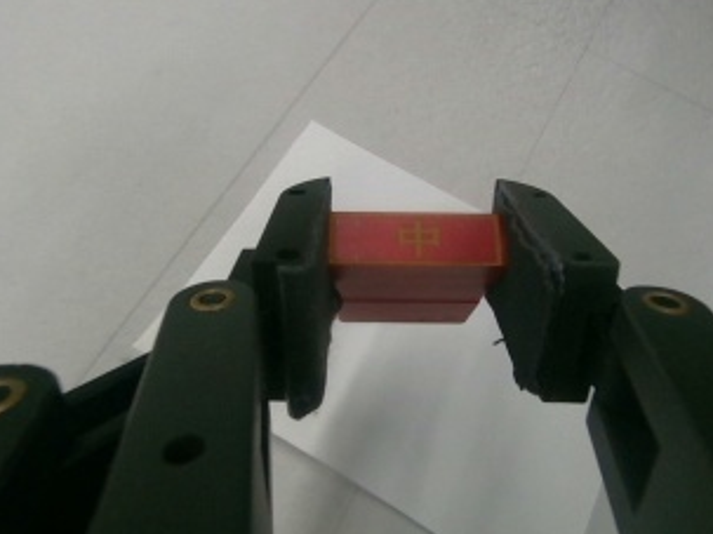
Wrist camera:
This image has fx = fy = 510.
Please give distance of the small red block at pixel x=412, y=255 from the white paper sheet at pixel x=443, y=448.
My estimate is 86 mm.
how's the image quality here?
a bit soft and grainy
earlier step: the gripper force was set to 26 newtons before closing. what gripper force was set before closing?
it was set to 26 newtons.
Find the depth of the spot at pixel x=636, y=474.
Roughly 69 mm.
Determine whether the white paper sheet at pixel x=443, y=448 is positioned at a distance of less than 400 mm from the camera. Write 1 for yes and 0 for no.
1
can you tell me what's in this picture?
a dark gripper is holding a small red box with gold trim above a white sheet of paper on a pale surface with thin lines.
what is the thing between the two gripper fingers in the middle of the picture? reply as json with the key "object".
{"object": "red box with gold trim"}
